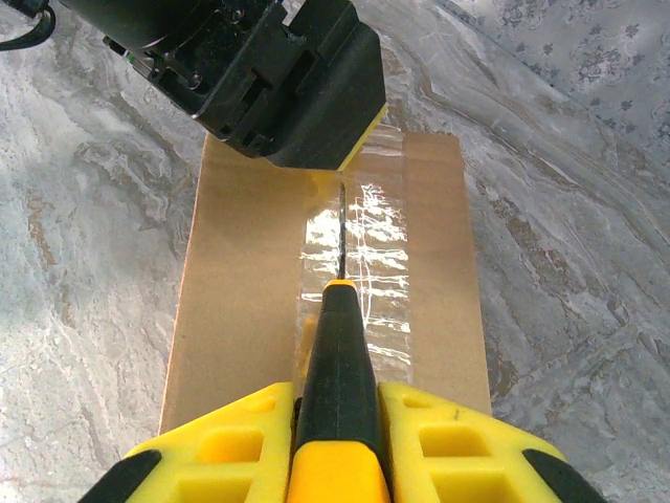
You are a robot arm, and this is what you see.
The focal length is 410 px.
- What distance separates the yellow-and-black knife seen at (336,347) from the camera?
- About 8.9 centimetres
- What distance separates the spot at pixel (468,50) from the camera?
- About 49.5 centimetres
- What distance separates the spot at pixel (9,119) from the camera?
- About 35.4 centimetres
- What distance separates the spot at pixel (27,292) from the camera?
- About 30.6 centimetres
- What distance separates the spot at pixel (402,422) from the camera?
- About 7.3 centimetres
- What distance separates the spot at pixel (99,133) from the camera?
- About 36.5 centimetres
